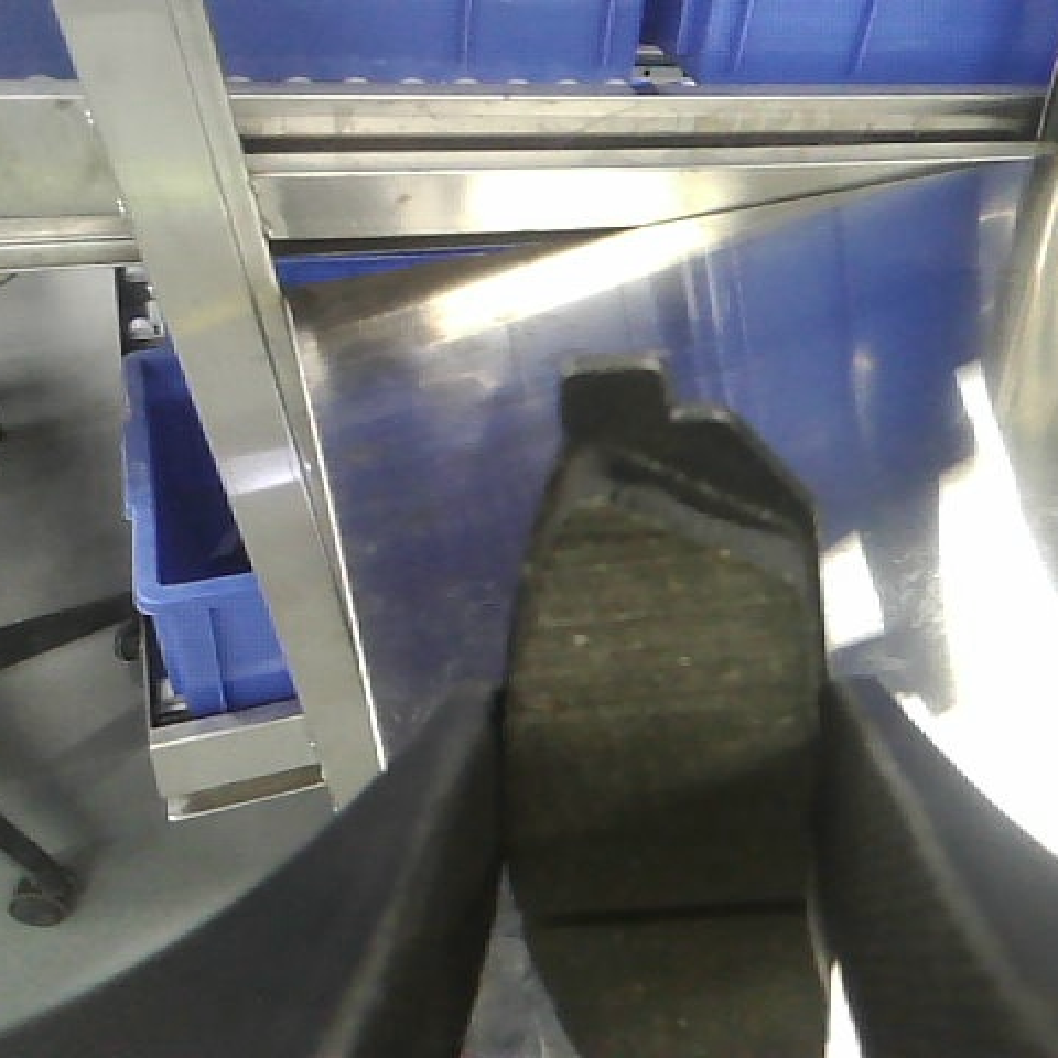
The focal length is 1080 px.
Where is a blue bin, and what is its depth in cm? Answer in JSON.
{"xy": [197, 585], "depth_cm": 86.7}
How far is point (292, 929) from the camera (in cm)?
7.2
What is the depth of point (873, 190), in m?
0.757
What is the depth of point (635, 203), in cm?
70.2
